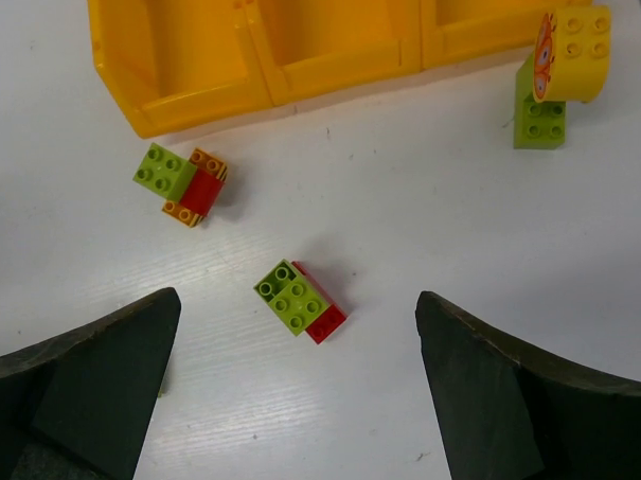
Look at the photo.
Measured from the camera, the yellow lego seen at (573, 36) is 259 millimetres away.
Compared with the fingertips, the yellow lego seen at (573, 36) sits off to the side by 169 millimetres to the right.
